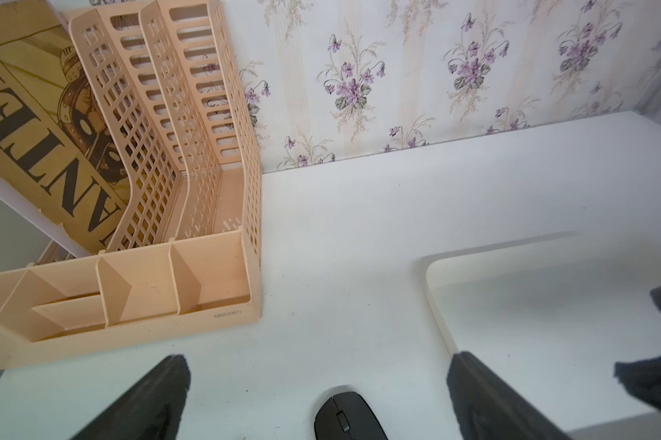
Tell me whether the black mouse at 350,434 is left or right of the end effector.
Right.

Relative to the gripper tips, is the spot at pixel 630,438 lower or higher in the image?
Lower.

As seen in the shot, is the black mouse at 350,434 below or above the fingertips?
Below.

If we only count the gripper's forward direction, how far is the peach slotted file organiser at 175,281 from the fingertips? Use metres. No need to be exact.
0.18 m.

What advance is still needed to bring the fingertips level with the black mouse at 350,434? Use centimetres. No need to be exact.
7 cm.

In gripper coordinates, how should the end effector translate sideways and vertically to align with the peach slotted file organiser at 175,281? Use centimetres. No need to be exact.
16 cm left / 12 cm down.

